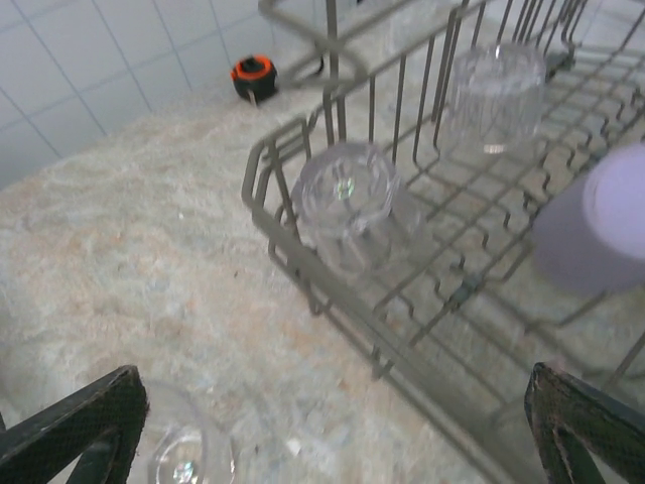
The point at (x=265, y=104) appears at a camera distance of 19.4 inches.
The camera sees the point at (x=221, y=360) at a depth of 12.6 inches.
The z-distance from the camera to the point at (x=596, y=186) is 8.3 inches.
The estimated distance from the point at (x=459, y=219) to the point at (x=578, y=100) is 8.8 inches.
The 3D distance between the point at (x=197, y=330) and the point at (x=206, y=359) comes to 1.1 inches.
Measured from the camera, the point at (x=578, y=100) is 17.5 inches away.
